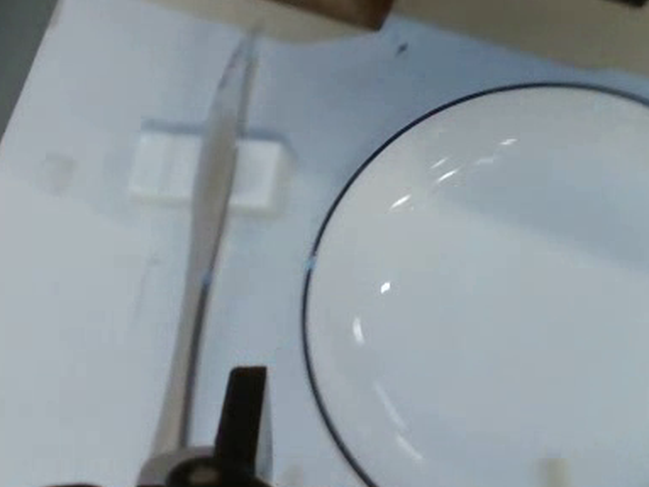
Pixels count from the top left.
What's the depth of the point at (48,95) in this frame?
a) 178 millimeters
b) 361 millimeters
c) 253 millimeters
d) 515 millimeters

d

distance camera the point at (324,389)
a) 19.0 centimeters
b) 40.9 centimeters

b

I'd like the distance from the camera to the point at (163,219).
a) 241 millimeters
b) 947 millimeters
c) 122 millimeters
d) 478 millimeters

d

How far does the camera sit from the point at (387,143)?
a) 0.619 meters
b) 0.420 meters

b

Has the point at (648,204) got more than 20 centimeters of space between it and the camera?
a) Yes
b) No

a

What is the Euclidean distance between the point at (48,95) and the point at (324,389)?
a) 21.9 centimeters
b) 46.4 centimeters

a

